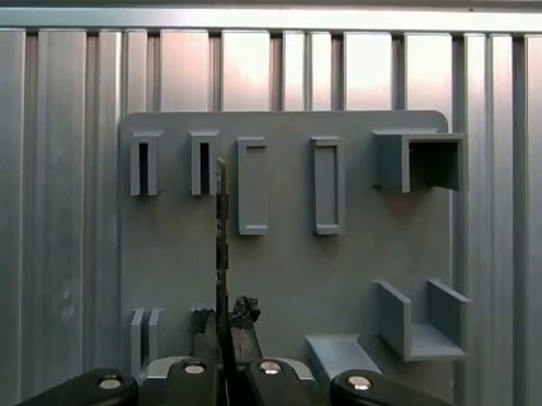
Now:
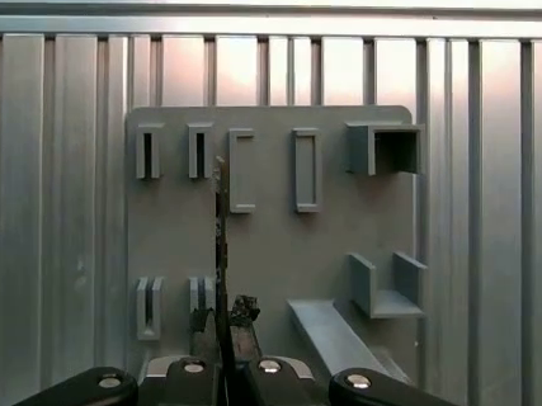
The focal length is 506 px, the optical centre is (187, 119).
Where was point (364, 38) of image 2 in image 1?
[393, 33]
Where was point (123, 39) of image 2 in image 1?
[116, 35]
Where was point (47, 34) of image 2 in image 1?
[29, 29]
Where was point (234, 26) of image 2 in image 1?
[243, 19]
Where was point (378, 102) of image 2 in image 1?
[409, 106]
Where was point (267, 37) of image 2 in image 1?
[280, 32]
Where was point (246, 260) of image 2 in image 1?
[257, 289]
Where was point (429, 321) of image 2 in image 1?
[469, 362]
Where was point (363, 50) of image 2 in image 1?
[391, 47]
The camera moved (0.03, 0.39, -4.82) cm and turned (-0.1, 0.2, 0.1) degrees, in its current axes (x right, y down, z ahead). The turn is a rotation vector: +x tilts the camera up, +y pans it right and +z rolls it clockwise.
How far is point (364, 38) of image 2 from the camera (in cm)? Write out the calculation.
In image 1: (393, 33)
Lens distortion: small
Without the rotation = (393, 33) rotated by (0.1, -0.2, -0.1) degrees = (391, 32)
Shift in x = 391 − 364 = 27 px
Pixels from centre = 391 − 187 = 204 px
Depth = (focal length × move right − pixels from centre × move ahead) ÷ shift = (506 × 0.03 − 204 × (-4.82)) ÷ 27 = (15.18 − (-983.28)) ÷ 27 = 998.46 ÷ 27 = 37.0 cm
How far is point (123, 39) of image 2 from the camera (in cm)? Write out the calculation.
In image 1: (116, 35)
Lens distortion: small
Without the rotation = (116, 35) rotated by (0.1, -0.2, -0.1) degrees = (114, 34)
Shift in x = 114 − 123 = -9 px, too small to triangulate
Estimated depth ≈ 37.3 cm
